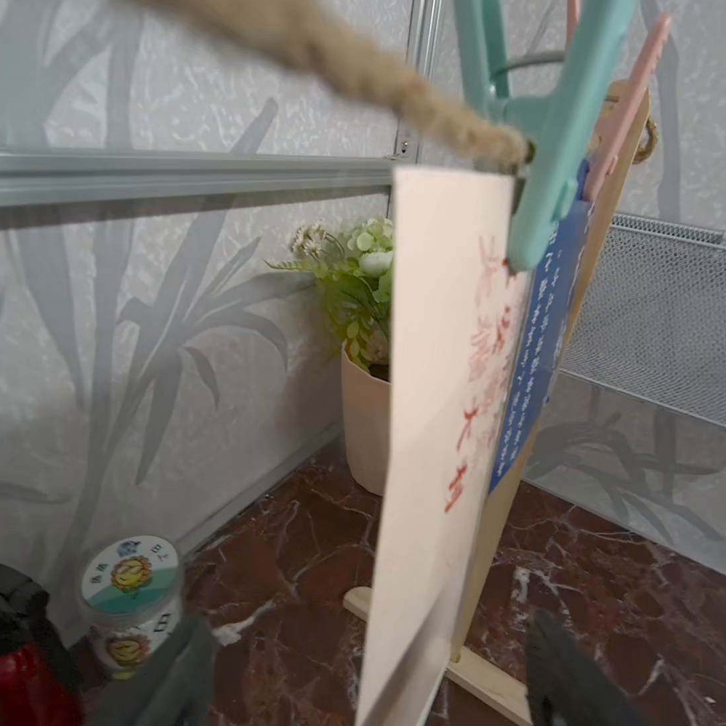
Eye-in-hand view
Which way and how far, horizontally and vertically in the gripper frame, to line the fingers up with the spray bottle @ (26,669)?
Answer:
Go 22.9 centimeters left and 21.1 centimeters down.
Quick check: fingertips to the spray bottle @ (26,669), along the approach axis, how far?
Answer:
The spray bottle @ (26,669): 12.2 centimeters.
